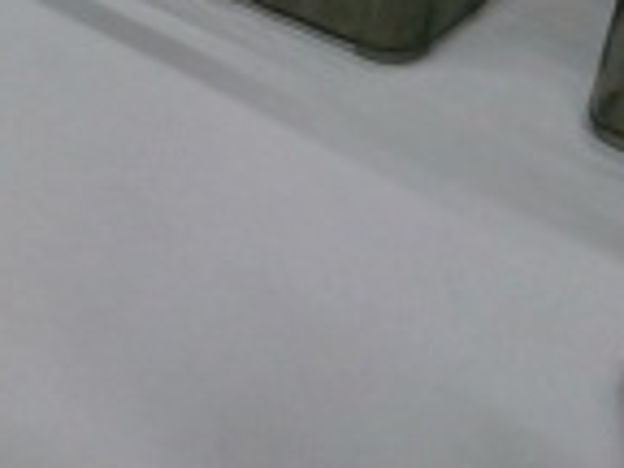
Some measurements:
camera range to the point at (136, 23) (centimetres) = 25
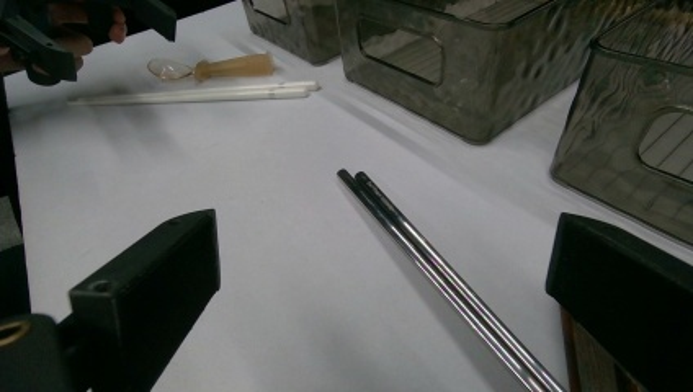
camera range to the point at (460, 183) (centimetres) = 21
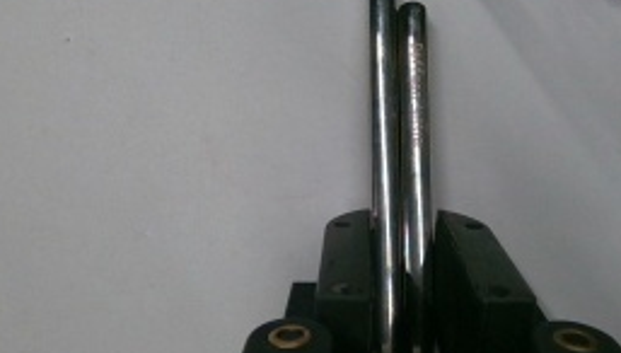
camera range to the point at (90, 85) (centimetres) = 13
